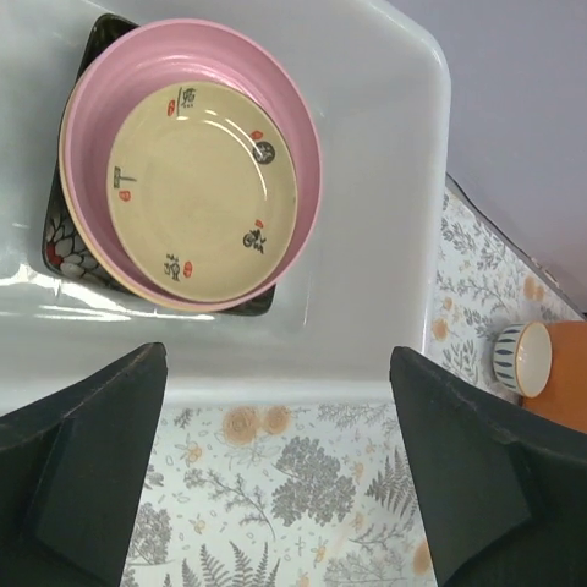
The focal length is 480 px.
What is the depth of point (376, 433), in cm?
56.2
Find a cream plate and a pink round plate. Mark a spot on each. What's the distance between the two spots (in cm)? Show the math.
Cream plate: pixel (199, 184), depth ≈ 34.9 cm
Pink round plate: pixel (281, 122), depth ≈ 37.9 cm
Difference in the image plane ≈ 8.2 cm
Depth difference = 37.9 - 34.9 = 3.0 cm
Distance = √(difference in the image plane² + depth difference²) = √(8.2² + 3.0²) = 8.7 cm
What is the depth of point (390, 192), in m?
0.43
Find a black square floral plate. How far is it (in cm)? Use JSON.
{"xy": [65, 239], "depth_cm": 32.6}
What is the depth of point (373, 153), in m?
0.45
